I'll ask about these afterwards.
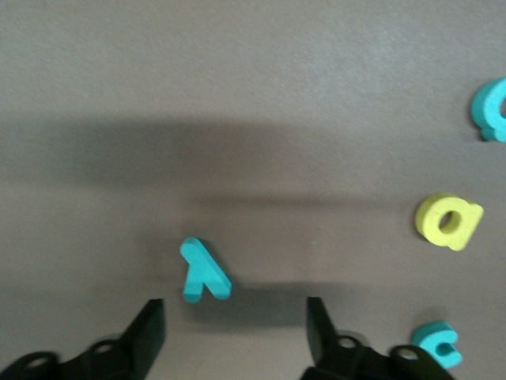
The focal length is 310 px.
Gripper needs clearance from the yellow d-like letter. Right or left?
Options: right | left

left

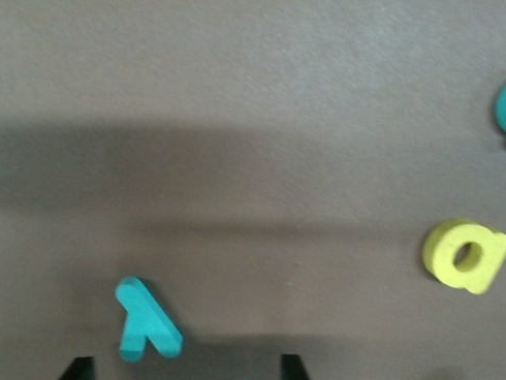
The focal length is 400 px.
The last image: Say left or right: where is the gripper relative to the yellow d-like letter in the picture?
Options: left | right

left

